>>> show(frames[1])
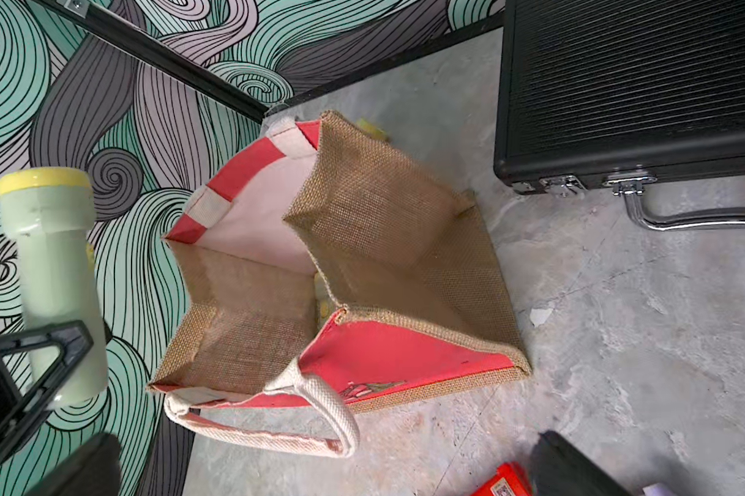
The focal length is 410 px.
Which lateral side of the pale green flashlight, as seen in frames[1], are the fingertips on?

Right.

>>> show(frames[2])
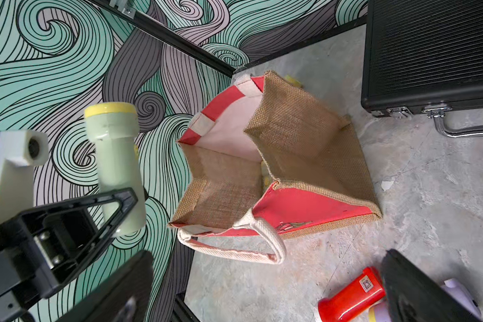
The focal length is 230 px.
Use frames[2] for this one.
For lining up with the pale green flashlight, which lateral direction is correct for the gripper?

Left.

